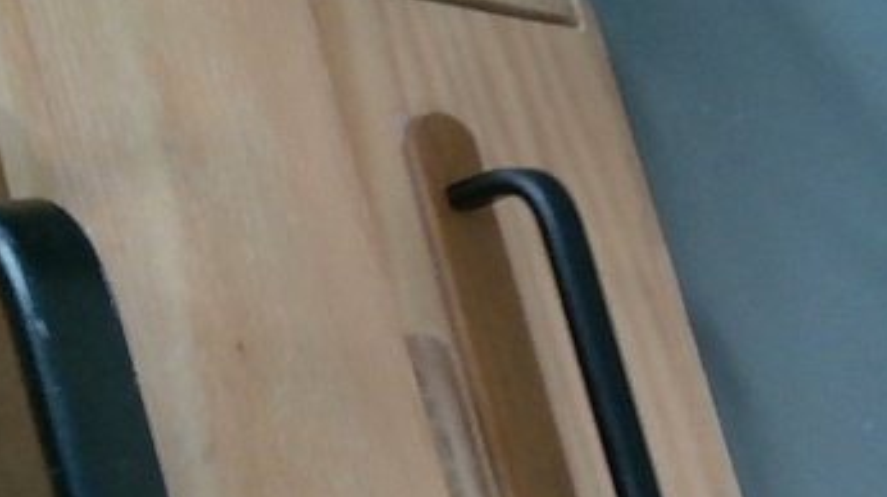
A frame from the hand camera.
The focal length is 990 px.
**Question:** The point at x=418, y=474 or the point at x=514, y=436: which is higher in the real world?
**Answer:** The point at x=418, y=474.

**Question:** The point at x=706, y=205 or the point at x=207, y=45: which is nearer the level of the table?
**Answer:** The point at x=706, y=205.

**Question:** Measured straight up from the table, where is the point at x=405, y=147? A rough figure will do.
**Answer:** 0.15 m.

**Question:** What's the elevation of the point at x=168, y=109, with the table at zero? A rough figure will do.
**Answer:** 0.22 m.

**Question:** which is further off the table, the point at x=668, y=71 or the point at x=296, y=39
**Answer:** The point at x=296, y=39.

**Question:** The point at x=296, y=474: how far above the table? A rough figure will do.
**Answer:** 0.21 m.

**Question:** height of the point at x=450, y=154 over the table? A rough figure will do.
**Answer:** 0.13 m.

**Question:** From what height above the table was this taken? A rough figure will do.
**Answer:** 0.35 m.

